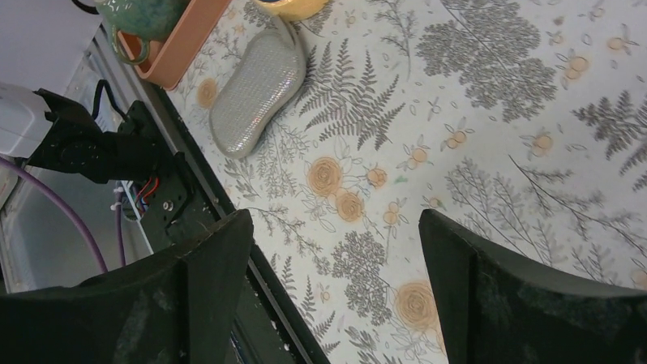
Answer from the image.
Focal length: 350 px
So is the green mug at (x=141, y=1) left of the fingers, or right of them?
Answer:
Left.
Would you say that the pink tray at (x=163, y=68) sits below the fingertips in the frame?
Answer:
No.
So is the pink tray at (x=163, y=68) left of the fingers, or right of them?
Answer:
Left.
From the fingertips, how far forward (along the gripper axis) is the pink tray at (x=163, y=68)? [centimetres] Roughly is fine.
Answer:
32 cm.
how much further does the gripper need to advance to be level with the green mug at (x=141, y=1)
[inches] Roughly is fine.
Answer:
13 in.
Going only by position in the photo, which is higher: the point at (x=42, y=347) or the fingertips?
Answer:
The fingertips.
